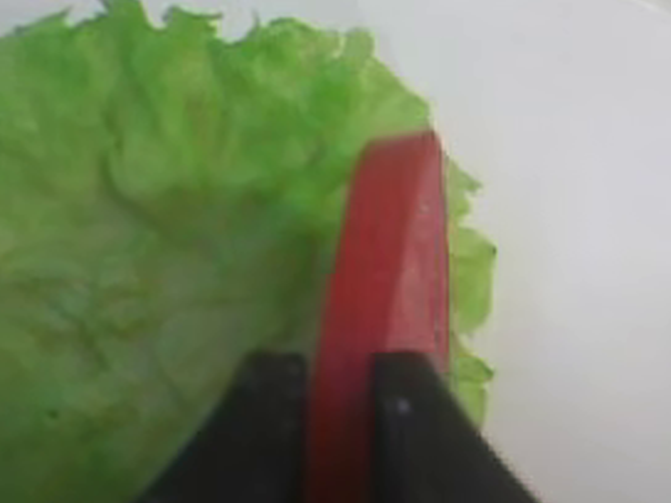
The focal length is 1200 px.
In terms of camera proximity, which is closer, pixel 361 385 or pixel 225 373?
pixel 361 385

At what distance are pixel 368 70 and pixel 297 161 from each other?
21 mm

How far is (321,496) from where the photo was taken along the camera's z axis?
113 mm

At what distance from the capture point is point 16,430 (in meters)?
0.204

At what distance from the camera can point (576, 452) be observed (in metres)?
0.238

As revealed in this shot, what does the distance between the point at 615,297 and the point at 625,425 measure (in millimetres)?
25

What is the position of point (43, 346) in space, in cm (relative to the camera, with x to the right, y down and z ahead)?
(-5.0, 1.6, 20.6)

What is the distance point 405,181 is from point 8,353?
95mm

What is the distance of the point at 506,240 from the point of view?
9.34 inches

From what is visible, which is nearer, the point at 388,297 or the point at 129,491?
the point at 388,297

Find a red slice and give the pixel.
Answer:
(361, 459)

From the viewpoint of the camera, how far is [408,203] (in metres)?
0.136

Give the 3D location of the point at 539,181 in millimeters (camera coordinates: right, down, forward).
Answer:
(40, -14, 238)

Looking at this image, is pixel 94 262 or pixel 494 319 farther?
pixel 494 319

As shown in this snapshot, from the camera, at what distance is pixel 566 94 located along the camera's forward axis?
0.239 meters

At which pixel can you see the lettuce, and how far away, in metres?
(102, 284), 0.207 metres

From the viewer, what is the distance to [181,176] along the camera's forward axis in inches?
8.23

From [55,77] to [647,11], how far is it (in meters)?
0.118

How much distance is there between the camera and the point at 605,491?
239mm
